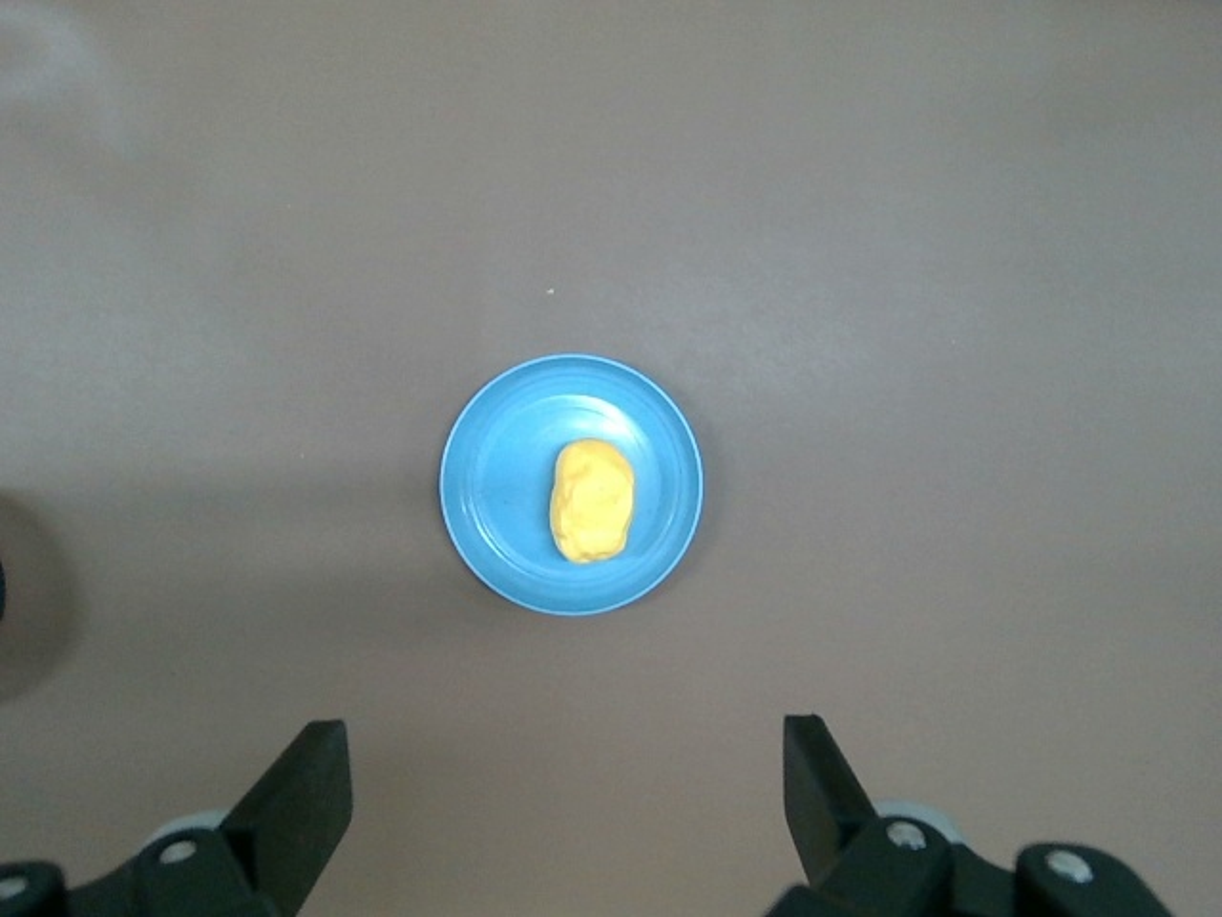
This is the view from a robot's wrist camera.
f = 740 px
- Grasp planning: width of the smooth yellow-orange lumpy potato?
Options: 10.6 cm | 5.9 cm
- 5.9 cm
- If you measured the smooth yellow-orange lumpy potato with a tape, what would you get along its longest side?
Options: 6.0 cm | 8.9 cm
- 8.9 cm
